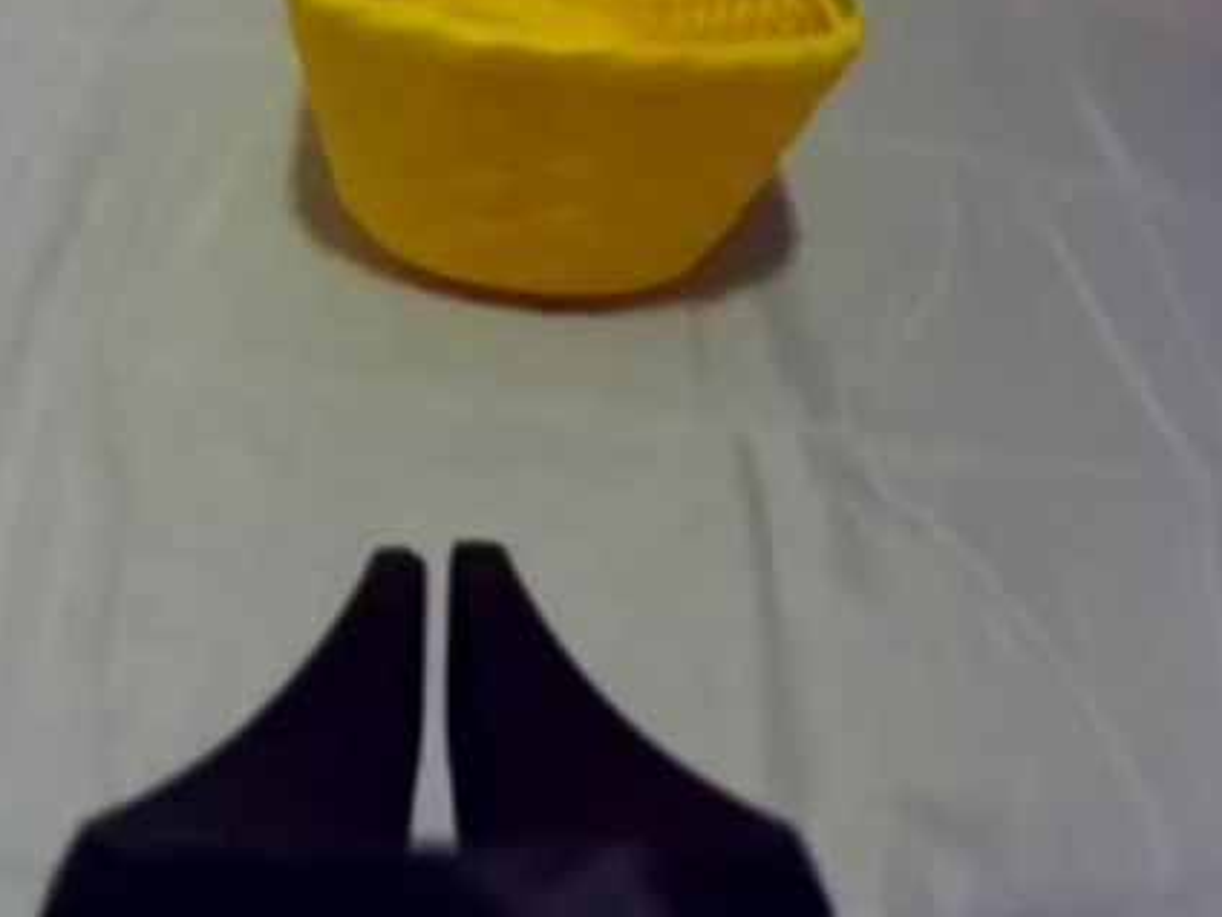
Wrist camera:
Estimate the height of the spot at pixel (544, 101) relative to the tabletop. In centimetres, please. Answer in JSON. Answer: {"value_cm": 8.6}
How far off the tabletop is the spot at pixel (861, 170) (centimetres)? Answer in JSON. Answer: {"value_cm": 0.0}
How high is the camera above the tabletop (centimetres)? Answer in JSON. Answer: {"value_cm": 26.1}
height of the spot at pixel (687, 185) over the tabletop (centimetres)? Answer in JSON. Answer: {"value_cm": 5.6}
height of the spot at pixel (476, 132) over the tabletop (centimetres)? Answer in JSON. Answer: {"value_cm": 7.1}
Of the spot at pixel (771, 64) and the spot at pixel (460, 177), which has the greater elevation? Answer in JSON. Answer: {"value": "spot at pixel (771, 64)"}
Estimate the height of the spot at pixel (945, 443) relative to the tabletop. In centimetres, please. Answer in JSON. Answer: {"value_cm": 0.0}
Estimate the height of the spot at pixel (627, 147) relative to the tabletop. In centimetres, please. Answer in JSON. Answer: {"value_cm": 7.2}
